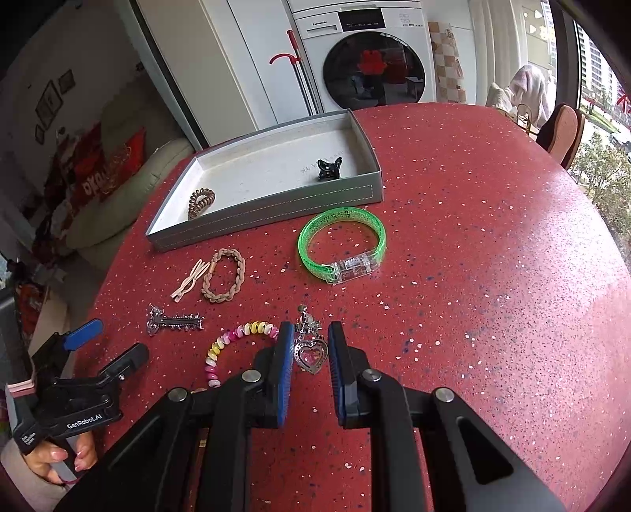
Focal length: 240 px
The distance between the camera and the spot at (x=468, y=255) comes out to 16.7 centimetres.
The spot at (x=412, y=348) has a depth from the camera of 14.3 centimetres.
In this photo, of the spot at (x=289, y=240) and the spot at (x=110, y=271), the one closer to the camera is the spot at (x=289, y=240).
